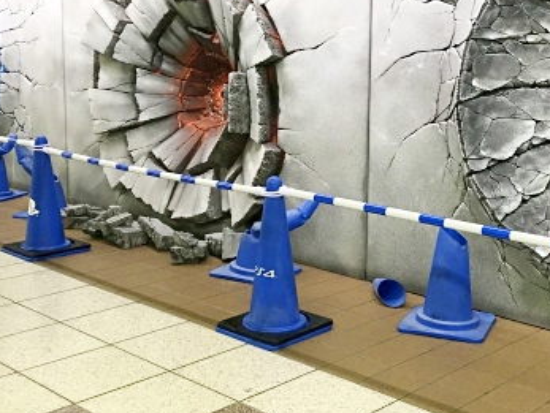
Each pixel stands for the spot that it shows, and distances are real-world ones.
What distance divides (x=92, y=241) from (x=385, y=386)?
11.7 ft

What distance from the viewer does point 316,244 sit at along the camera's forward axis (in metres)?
5.74

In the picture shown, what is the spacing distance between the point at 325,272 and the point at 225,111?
146 cm

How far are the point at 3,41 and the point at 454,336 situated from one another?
616 centimetres

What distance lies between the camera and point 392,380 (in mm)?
3850

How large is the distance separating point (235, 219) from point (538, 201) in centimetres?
238

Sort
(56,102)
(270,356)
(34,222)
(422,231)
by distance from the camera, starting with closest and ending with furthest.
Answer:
(270,356)
(422,231)
(34,222)
(56,102)

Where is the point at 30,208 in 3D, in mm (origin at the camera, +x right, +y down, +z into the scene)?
(-1857, 6, 6234)

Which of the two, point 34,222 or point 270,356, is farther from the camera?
point 34,222

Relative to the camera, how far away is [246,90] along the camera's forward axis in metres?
5.79

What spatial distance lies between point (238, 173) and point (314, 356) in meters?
2.19

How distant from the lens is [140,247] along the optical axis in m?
6.48

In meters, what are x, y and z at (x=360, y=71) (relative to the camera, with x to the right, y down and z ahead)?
(0.57, -0.90, 5.18)

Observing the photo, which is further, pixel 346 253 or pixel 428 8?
pixel 346 253

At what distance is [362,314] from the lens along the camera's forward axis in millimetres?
4802

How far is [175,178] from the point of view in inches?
212

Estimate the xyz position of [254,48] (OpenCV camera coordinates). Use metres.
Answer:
(-0.15, -1.14, 5.65)

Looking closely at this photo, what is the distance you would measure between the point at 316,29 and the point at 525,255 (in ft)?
7.03

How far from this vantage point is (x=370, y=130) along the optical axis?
17.0 feet

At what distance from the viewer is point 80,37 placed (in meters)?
7.49

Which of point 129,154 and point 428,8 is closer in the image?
point 428,8

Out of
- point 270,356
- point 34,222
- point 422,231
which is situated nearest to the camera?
point 270,356

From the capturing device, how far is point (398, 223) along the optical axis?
516 cm
